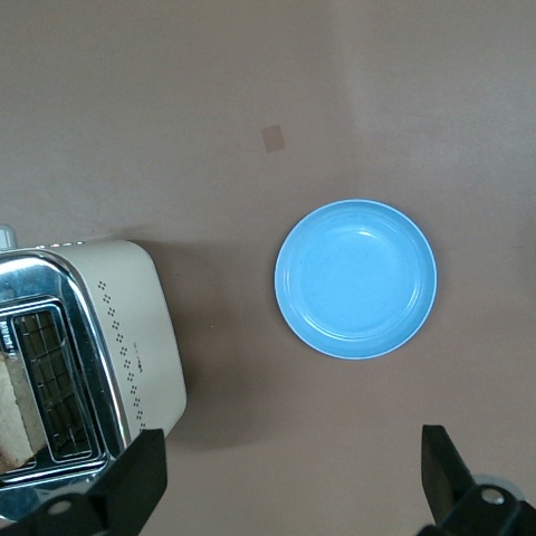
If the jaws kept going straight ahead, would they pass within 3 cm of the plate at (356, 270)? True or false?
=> False
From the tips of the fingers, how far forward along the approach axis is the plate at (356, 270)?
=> 38.6 cm
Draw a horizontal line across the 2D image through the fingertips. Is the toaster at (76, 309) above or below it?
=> Above
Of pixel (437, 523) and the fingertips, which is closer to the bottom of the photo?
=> Pixel (437, 523)
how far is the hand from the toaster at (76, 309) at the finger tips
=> 29.3 cm
